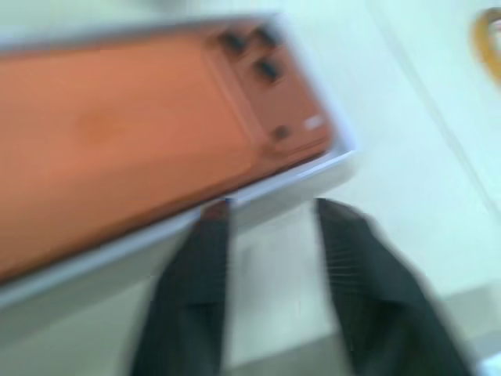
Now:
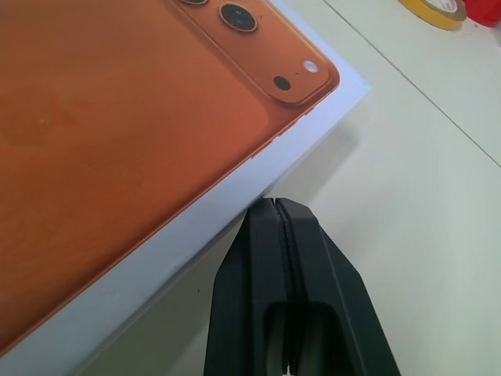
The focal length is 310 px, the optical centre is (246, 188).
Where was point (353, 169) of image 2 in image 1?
hidden
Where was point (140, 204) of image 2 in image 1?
[162, 203]
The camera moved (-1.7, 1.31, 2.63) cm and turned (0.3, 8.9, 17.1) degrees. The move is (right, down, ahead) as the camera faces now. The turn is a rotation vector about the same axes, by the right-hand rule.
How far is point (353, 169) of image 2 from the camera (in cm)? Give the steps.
Match in image 1: hidden, so can't triangulate
Estimated depth ≈ 15.6 cm
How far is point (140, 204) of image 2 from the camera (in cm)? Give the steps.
Match in image 1: (162, 203)
Lens distortion: small
Corrected for the turn = (162, 203) rotated by (-0.3, -8.9, -17.1) degrees = (117, 238)
Disparity in y = 238 - 204 = 34 px
Pixels from centre = 238 - 188 = 50 px
Depth = (focal length · move down - pixels from centre · move ahead) / disparity = (310 · 1.31 - 50 · 2.63) / 34 = (406.1 - 131.5) / 34 = 274.6 / 34 = 8.1 cm
